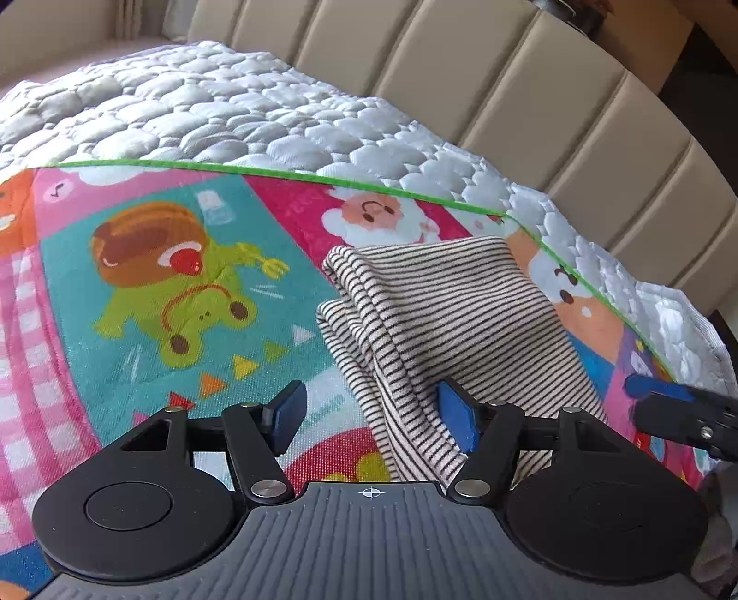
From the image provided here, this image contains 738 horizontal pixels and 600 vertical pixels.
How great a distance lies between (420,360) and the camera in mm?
142

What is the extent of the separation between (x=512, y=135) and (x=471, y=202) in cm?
21.1

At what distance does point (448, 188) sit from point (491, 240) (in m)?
0.27

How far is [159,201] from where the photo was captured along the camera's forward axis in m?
0.23

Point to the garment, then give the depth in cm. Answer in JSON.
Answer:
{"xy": [442, 318], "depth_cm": 15.6}

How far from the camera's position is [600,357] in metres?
0.31

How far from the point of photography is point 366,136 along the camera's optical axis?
442mm

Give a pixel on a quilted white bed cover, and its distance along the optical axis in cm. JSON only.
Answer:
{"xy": [240, 106], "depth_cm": 37.5}

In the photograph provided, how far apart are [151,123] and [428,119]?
0.46m

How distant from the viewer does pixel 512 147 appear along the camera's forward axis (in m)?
0.53

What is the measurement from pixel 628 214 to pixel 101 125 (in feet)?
2.75

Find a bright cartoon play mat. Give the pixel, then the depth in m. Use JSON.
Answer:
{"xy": [152, 295], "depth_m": 0.185}

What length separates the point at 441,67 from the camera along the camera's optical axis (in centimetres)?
48.9

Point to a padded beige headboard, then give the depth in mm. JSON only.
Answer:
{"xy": [507, 78], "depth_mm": 461}

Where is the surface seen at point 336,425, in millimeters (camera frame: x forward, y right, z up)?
(186, -19, -68)

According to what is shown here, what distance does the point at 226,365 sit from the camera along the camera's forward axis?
0.18 meters

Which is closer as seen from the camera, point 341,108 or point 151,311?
point 151,311

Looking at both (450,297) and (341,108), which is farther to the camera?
(341,108)

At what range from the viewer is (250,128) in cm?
34.6

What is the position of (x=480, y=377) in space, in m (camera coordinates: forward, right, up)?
(0.154, 0.052, -0.033)
